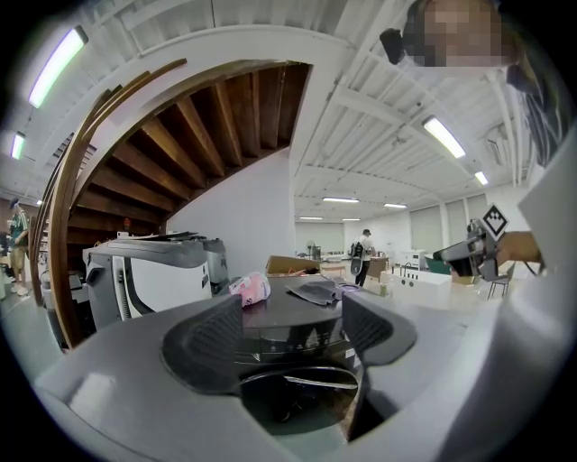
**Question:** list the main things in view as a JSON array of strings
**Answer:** ["wooden staircase", "ceiling lights", "gripper", "people", "cardboard box", "pink and white item", "dark grey cloth", "chair", "black and white diamond sign"]

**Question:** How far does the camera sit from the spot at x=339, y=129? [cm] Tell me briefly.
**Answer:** Somewhere near 158 centimetres.

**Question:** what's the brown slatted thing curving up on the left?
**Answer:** the underside of a wooden staircase

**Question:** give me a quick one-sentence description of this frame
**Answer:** A fisheye wrist view of a large white-walled workshop, with a wooden staircase seen from below on the left, a dark gripper in front, and a few people around the room.

